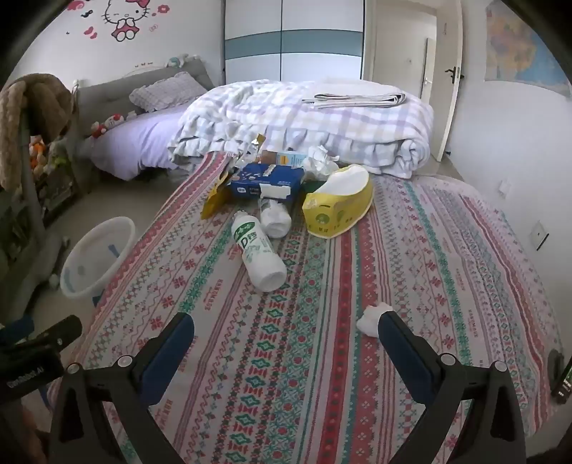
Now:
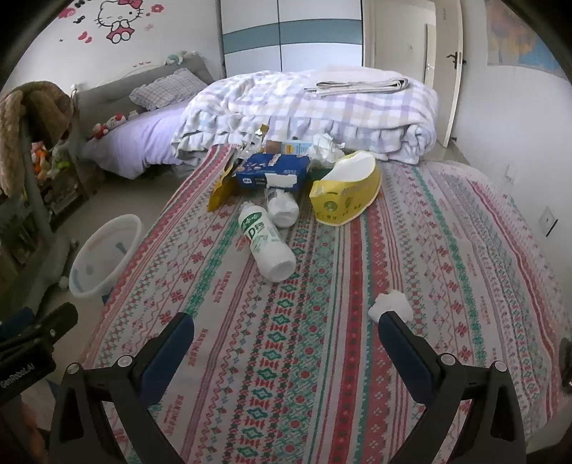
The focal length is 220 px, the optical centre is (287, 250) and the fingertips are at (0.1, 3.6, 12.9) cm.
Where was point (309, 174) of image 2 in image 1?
[302, 185]
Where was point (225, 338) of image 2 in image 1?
[215, 345]
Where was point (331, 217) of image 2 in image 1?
[323, 230]
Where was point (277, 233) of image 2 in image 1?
[269, 243]
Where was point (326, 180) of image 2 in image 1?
[320, 193]
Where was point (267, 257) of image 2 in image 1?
[259, 267]
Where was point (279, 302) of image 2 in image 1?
[269, 311]
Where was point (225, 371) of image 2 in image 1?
[215, 377]
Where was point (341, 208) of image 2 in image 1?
[333, 221]
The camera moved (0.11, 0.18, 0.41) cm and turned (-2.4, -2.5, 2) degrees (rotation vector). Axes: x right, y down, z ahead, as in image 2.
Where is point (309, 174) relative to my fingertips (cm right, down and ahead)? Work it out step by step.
Same point in image 1: (302, 185)
Lens distortion: small
Corrected for the turn = (302, 185) rotated by (2.4, 2.5, -2) degrees = (309, 174)
Disparity in x = 309 - 309 = 0 px, too small to triangulate
Depth ≈ 32.6 cm
Right of the camera ≈ 3.3 cm
Down from the camera ≈ -11.8 cm
Offset = (right, down, depth) - fingertips = (3.3, -11.8, 32.6) - (0.1, 3.6, 12.9) = (3.2, -15.4, 19.7) cm
Between the fingers? no
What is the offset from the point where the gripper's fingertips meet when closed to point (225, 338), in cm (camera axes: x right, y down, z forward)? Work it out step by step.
Same point in image 1: (215, 345)
Lens distortion: too large to triangulate
Depth ≈ 18.2 cm
Right of the camera ≈ -5.6 cm
Down from the camera ≈ 8.0 cm
Offset = (right, down, depth) - fingertips = (-5.6, 8.0, 18.2) - (0.1, 3.6, 12.9) = (-5.7, 4.4, 5.3) cm
Between the fingers? no
